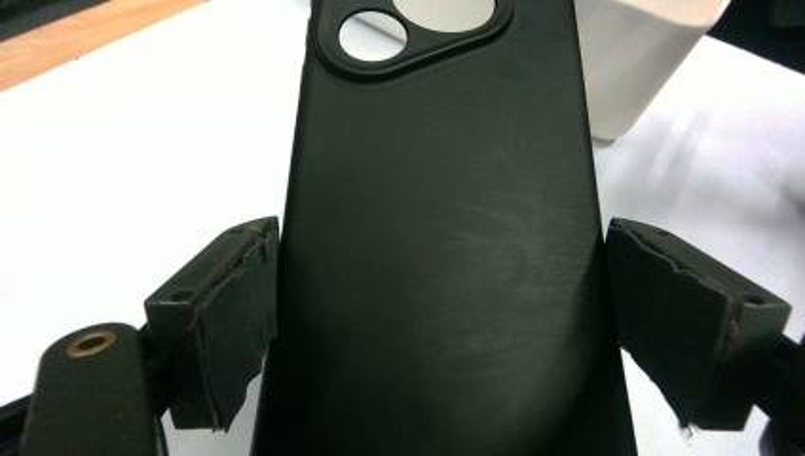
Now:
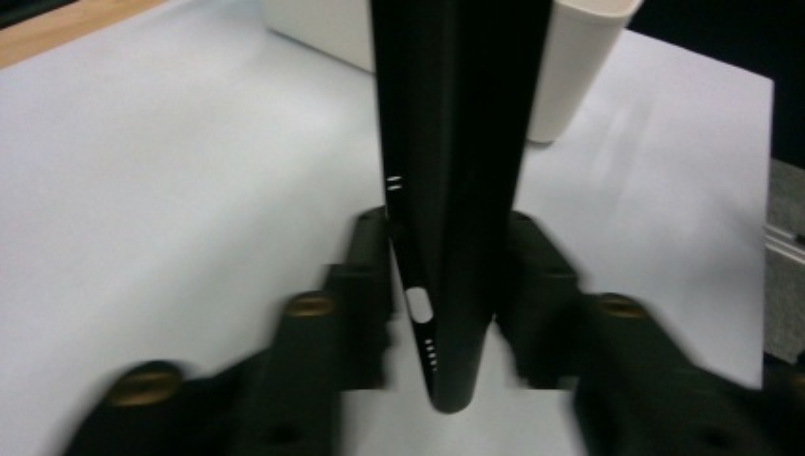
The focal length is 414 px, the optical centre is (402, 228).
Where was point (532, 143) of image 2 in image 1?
[597, 140]
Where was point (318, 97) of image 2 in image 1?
hidden
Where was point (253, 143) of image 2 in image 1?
hidden
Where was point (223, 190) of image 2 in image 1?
hidden
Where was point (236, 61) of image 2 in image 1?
hidden
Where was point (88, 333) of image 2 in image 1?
hidden
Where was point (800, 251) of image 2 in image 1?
out of view
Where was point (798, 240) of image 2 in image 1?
out of view
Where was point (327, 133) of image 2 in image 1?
hidden
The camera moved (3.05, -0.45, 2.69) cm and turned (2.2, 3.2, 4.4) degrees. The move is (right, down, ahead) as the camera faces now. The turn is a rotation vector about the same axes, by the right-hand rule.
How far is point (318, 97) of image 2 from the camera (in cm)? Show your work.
In image 1: hidden, so can't triangulate
Depth ≈ 30.1 cm
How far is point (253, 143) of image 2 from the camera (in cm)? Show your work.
In image 1: hidden, so can't triangulate
Depth ≈ 26.7 cm
